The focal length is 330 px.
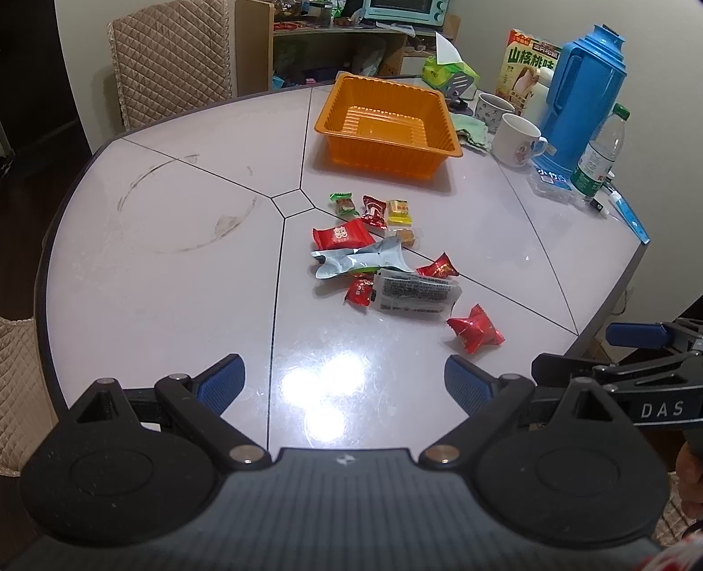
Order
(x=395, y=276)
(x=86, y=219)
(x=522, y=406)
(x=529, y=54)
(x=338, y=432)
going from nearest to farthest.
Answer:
(x=522, y=406) → (x=338, y=432) → (x=395, y=276) → (x=86, y=219) → (x=529, y=54)

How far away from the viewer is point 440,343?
33.8 centimetres

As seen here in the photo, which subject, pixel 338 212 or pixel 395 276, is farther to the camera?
pixel 338 212

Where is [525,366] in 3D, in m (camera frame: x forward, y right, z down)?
(0.333, 0.196, 0.093)

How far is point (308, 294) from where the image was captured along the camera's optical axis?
35.3cm

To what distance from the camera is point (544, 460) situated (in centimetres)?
5.2

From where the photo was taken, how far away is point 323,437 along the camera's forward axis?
27.1 cm

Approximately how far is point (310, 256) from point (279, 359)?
0.130m

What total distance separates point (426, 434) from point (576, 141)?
62.0 centimetres

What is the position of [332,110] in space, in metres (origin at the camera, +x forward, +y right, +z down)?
(0.486, -0.030, -0.283)

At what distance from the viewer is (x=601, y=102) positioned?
16.92 inches

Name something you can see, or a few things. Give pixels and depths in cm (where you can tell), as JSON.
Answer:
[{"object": "blue thermos", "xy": [586, 84], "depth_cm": 42.2}, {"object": "clear printed packet", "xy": [417, 295]}, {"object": "snack box", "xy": [531, 61], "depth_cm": 58.8}, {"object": "water bottle", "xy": [600, 158]}, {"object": "silver pouch", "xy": [361, 259], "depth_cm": 35.8}, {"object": "empty orange tray", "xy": [385, 146], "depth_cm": 44.8}]

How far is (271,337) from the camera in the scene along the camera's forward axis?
12.58 inches

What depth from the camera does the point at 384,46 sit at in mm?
1166

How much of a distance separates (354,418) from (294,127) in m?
0.493

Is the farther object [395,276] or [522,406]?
[395,276]

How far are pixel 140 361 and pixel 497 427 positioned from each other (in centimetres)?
32.8

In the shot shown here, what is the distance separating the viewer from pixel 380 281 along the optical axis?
0.328 metres
